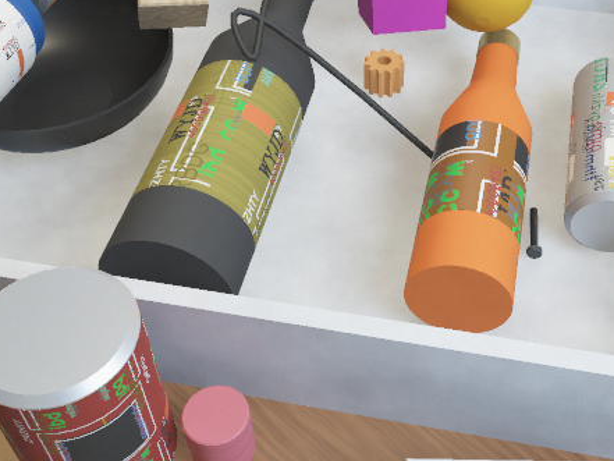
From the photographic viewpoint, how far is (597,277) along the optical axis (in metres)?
0.533

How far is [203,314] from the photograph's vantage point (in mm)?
448

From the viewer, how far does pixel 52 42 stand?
69.1 cm

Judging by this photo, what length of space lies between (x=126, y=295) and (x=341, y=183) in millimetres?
221

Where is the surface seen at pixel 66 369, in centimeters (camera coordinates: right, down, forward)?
(-9.9, 5.7, 38.5)

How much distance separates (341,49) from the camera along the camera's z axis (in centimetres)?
69.0

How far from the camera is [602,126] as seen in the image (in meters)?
0.546

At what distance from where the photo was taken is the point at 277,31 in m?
0.573

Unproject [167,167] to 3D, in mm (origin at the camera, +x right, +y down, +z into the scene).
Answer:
(-77, -35, 508)

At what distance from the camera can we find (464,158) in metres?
0.523

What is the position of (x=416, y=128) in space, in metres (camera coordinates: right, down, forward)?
(0.077, -0.071, 0.627)

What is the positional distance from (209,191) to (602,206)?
0.223 m

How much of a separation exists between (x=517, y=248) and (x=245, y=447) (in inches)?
7.14

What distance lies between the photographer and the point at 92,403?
0.387m

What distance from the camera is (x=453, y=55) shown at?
26.74 inches
